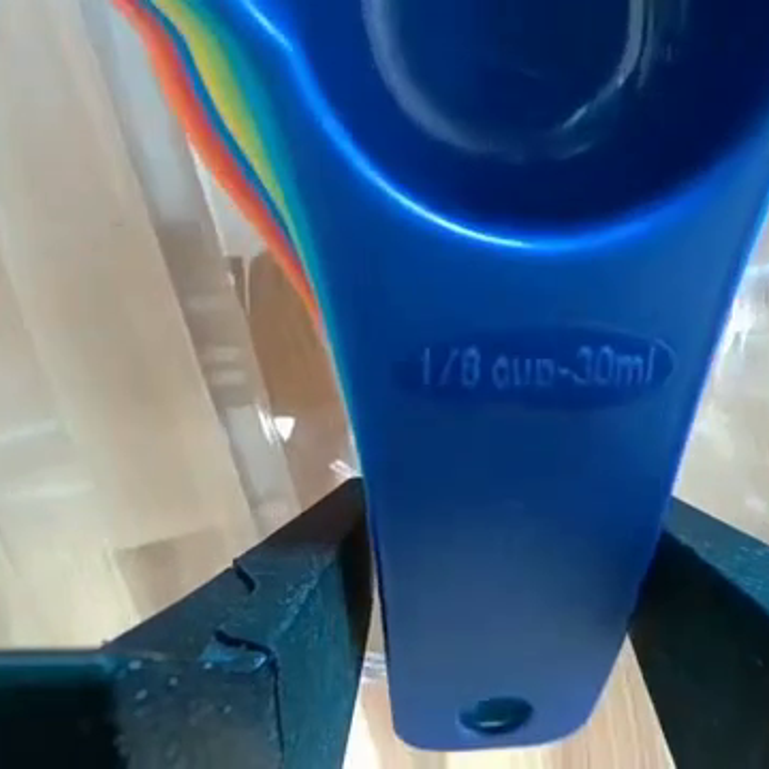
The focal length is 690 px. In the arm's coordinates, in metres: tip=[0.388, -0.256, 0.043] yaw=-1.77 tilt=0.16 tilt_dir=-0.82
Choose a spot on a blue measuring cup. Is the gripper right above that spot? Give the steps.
Blue measuring cup: at (528, 406)
Where the gripper would land: (501, 504)
Offset right in the picture ≈ -0.006 m (measured parallel to the ground, though from here the point appears right of the landing spot)
Offset up in the picture ≈ 0.026 m
Picture right, in the arm's axes = (cos(yaw), sin(yaw)) = (cos(-1.77), sin(-1.77)) = (-0.198, -0.980)
Picture up, in the arm's axes = (-sin(yaw), cos(yaw)) = (0.980, -0.198)
Move = offset right * picture right + offset up * picture up = -0.006 * (-0.198, -0.980) + 0.026 * (0.980, -0.198) = (0.027, 0.001) m
Target = tip + move = (0.388, -0.256) + (0.027, 0.001) = (0.415, -0.255) m
Distance to move = sqrt(0.027^2 + 0.001^2) = 0.027 m
Lined up (within 0.02 m)? 0.027 >= 0.02, so no
